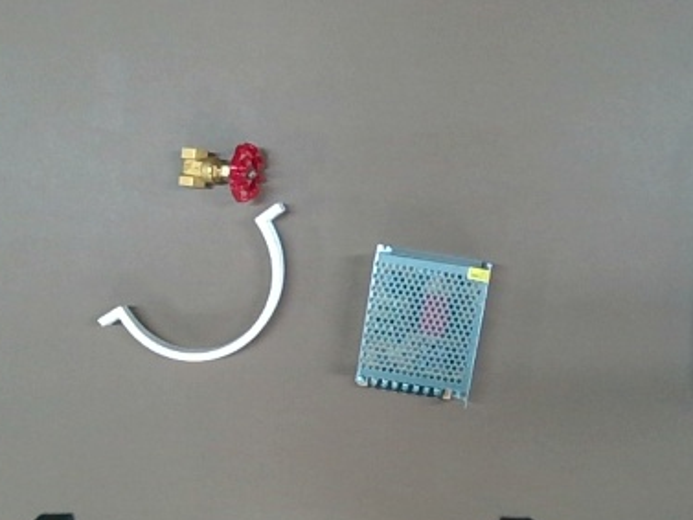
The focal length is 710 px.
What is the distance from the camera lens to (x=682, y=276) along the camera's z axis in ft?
2.120

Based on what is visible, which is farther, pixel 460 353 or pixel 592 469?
pixel 592 469

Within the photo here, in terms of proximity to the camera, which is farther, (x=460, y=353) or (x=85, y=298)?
(x=85, y=298)

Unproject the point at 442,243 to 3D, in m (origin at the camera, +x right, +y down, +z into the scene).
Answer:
(0.086, -0.015, 0.650)

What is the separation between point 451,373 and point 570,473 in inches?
6.27

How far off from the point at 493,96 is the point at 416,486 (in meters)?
0.365

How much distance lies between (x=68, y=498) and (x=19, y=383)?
122mm

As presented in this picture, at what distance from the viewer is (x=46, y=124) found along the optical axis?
654mm

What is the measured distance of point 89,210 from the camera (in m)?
0.657

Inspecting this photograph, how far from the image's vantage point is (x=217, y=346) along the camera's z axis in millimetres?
664

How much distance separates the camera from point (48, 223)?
0.659 metres

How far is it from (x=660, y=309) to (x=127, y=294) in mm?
490

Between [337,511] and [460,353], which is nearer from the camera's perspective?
[460,353]

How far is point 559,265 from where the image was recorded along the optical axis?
649 mm

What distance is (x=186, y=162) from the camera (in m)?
0.632

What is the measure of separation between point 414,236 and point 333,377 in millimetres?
151

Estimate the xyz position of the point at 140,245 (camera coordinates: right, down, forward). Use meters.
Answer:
(-0.191, -0.013, 0.658)

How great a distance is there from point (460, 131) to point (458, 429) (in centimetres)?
27.3

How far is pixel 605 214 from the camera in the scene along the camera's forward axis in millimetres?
645

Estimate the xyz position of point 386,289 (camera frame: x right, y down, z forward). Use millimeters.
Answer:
(34, 26, 617)

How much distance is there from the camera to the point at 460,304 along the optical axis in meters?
0.614
